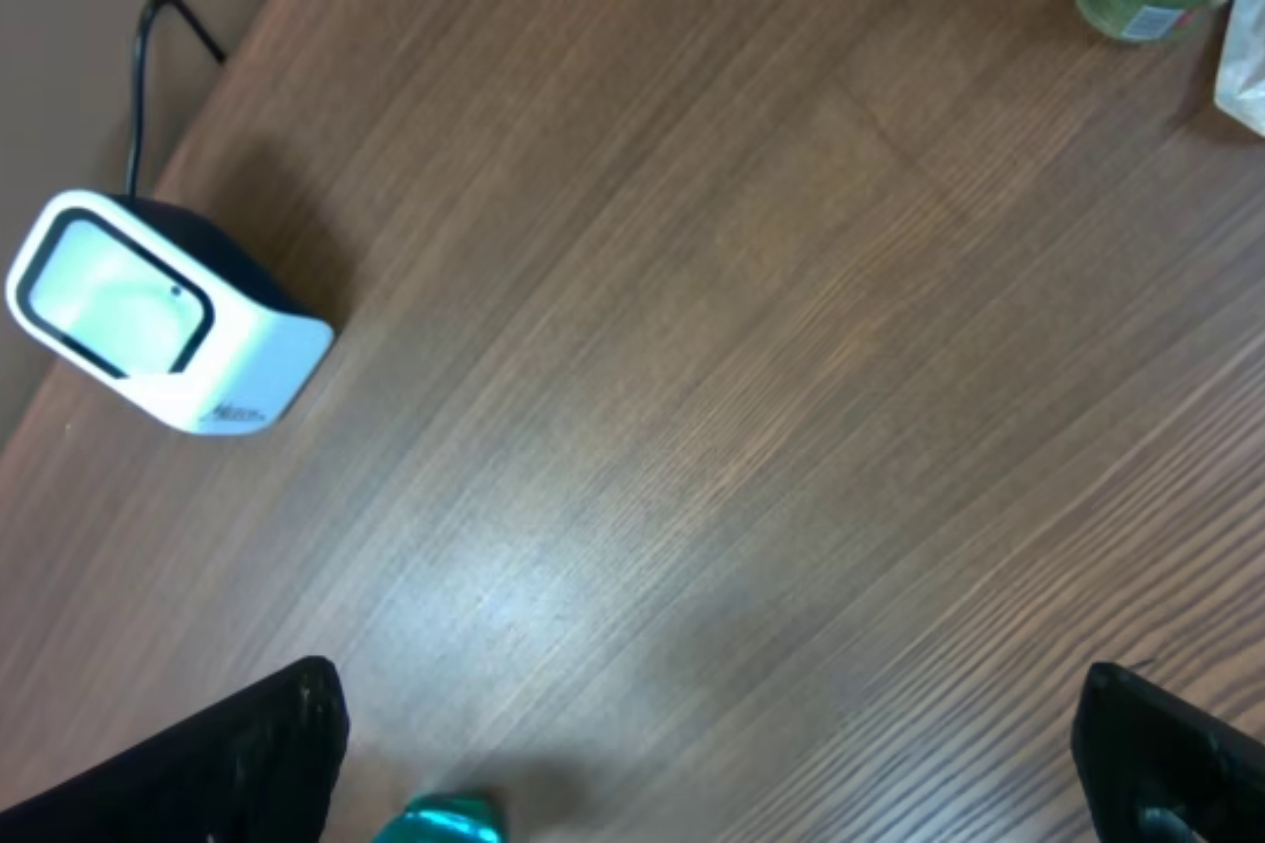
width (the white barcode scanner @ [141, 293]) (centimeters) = 10
